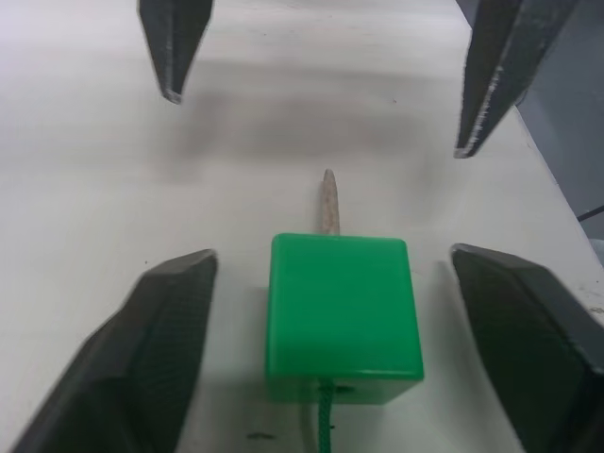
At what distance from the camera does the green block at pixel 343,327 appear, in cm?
The depth is 7 centimetres.

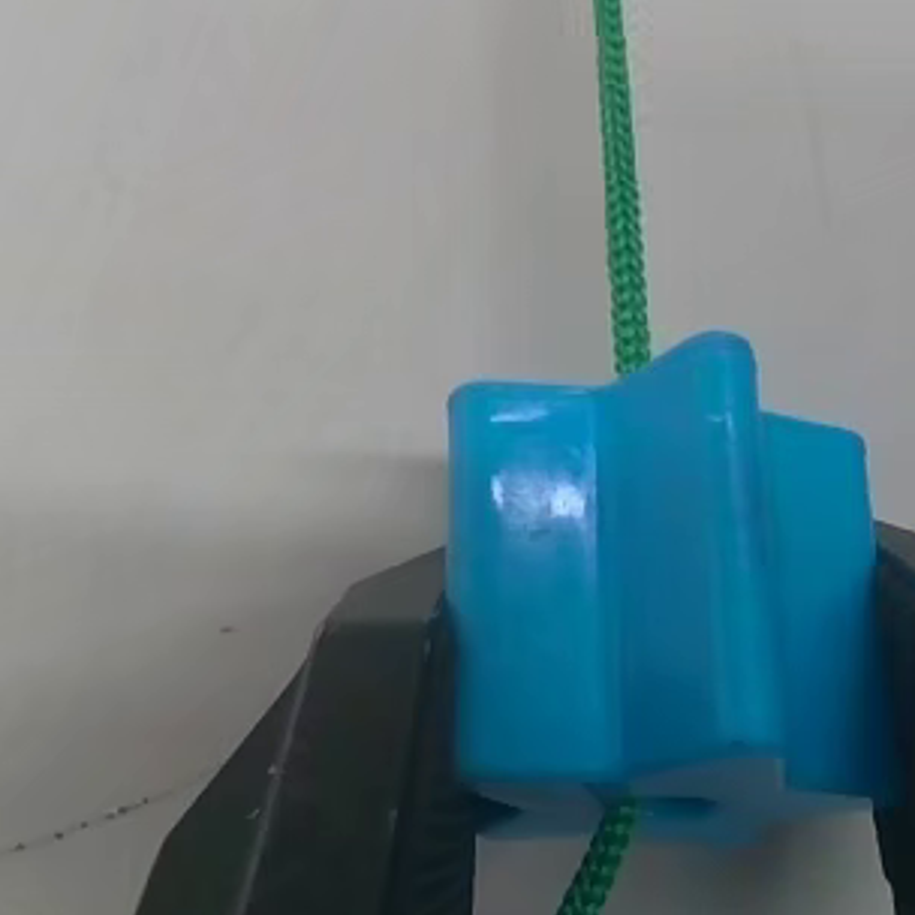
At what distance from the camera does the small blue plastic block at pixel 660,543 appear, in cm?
The depth is 8 centimetres.

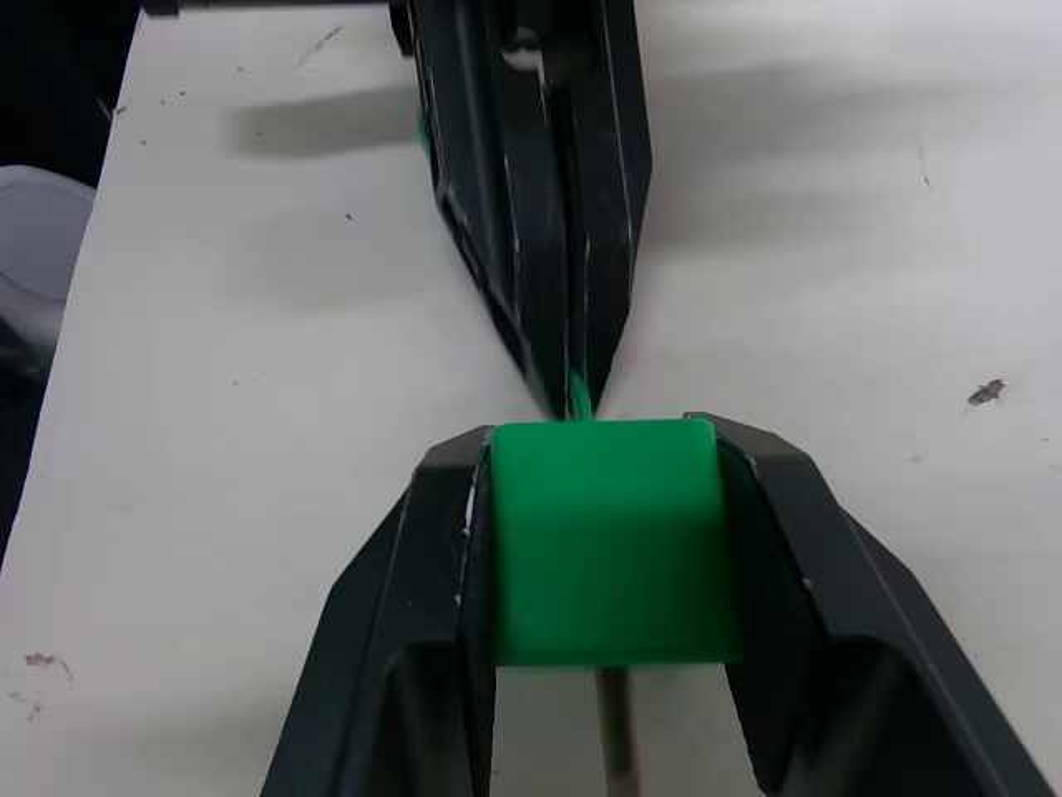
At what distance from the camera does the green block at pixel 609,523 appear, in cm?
The depth is 8 centimetres.

